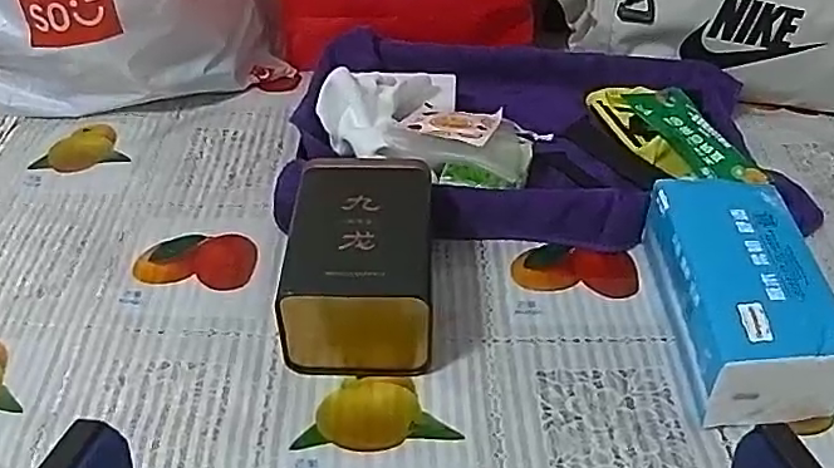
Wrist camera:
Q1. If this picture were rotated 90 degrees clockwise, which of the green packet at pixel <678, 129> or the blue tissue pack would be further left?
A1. The blue tissue pack.

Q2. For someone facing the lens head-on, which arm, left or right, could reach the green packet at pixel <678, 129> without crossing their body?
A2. Left.

